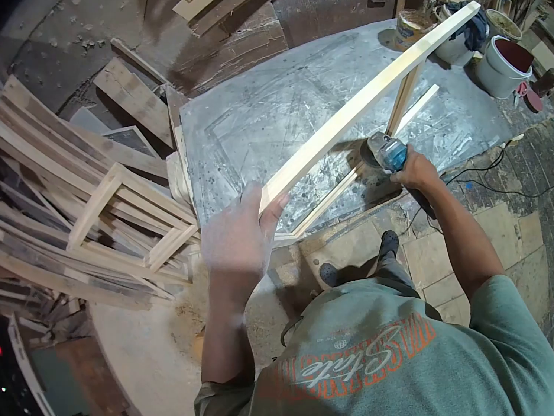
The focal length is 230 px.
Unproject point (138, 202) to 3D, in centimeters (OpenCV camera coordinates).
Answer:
(-47.0, -2.2, 68.1)

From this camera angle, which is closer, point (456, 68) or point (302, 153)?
point (302, 153)

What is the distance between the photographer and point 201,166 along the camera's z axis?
750mm

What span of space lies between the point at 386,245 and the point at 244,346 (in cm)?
111.0

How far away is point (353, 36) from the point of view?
0.650 meters

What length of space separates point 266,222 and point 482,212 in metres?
1.489

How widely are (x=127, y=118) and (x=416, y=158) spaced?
3.509 feet

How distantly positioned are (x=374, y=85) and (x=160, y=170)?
98.5 centimetres

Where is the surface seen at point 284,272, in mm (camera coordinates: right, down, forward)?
(41, 367, 1281)

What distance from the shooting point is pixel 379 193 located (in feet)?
1.918

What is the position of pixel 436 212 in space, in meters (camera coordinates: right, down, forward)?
(0.290, 0.006, 0.351)

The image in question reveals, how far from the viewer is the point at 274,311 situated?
102.8 centimetres

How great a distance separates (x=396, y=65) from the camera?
0.227 meters

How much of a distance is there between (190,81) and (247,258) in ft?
3.374

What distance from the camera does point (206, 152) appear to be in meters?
0.748

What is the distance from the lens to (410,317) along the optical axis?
21.8cm

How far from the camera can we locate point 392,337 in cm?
19.5

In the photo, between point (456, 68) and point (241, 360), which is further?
point (456, 68)

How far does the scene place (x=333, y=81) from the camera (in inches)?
26.01

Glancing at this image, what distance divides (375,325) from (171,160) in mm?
846
